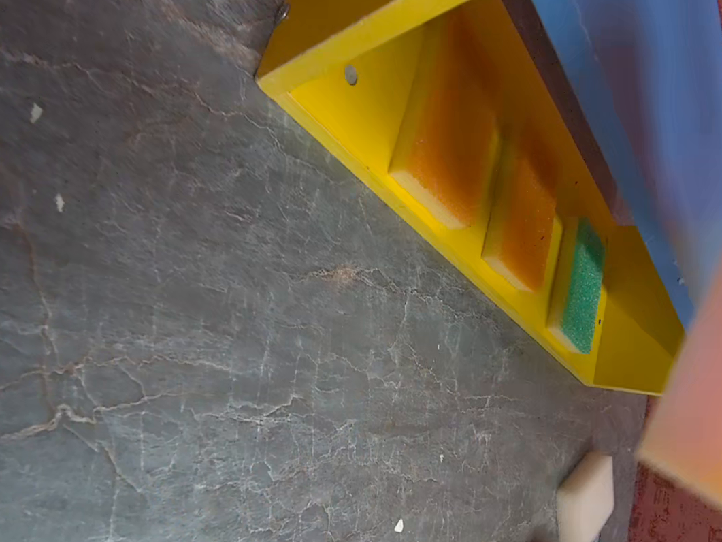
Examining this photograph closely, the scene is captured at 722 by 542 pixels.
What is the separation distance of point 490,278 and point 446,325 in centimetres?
5.8

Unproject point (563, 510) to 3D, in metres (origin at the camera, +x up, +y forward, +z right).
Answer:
(-0.252, 0.490, 0.229)

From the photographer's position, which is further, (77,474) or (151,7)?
(151,7)

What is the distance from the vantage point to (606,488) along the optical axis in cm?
53.5

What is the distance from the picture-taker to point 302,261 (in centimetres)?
25.2

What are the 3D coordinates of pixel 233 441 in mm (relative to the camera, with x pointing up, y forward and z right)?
(-78, 218, -62)

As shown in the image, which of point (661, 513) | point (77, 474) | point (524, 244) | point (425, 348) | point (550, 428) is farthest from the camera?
point (661, 513)

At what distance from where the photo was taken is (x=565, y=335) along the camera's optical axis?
0.439 m

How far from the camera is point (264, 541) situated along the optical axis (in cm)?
22.7

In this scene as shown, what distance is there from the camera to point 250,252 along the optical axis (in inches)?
9.07

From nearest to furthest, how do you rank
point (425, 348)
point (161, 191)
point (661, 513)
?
point (161, 191)
point (425, 348)
point (661, 513)

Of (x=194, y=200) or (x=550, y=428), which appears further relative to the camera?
(x=550, y=428)

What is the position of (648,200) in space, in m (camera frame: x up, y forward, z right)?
(0.030, 0.221, 0.137)

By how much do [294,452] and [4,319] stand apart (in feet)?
0.468

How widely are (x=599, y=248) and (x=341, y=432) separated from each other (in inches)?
14.34

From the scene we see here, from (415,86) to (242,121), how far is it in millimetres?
120

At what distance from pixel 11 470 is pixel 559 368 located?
0.484 meters

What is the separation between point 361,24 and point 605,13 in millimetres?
88

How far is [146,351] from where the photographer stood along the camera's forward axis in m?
0.193

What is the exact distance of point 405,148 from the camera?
0.282m

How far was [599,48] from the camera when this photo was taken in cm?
16.7

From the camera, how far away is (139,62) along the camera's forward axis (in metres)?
0.198

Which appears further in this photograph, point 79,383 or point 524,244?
point 524,244
